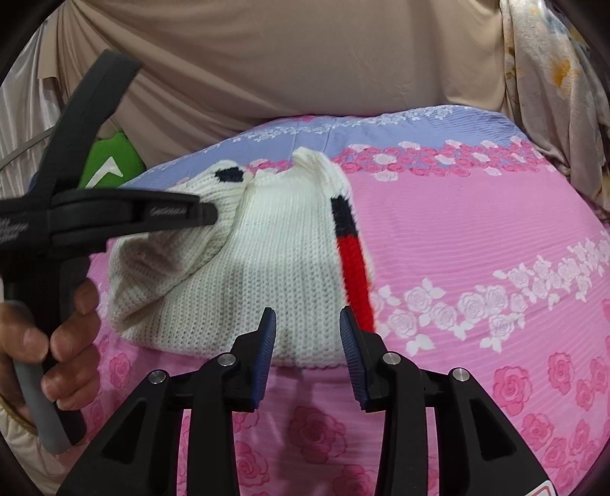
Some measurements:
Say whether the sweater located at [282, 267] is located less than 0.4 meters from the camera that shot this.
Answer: yes
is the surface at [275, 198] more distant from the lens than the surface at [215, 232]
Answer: yes
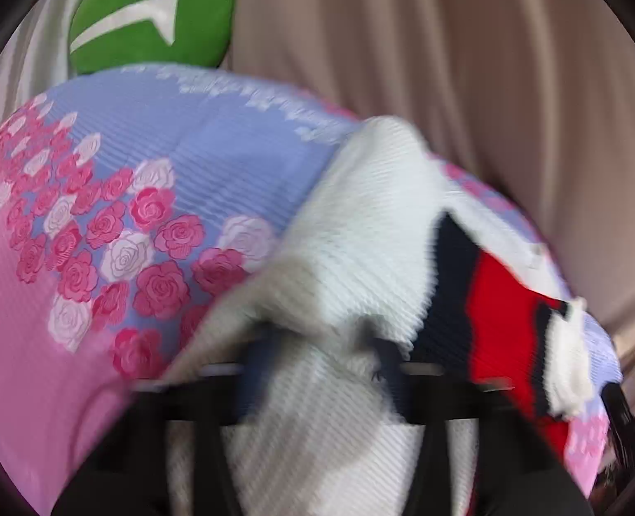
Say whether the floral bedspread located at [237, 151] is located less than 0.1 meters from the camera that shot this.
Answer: no
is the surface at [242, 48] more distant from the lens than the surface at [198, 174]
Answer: yes
